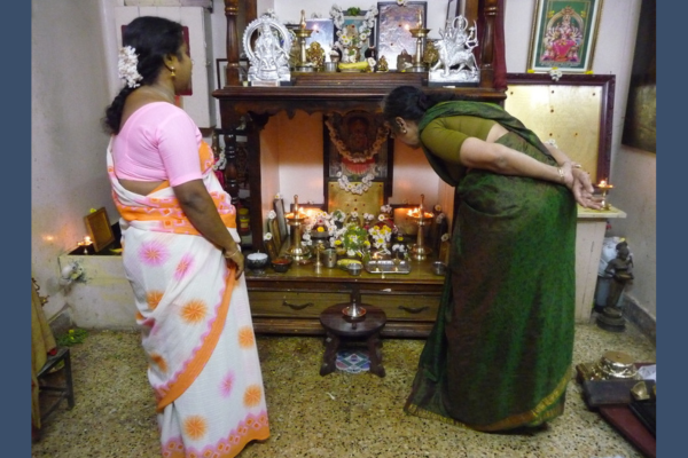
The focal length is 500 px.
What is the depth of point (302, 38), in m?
2.86
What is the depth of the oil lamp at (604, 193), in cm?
301.4
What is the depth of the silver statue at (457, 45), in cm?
265.8
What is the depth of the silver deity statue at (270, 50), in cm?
266.4
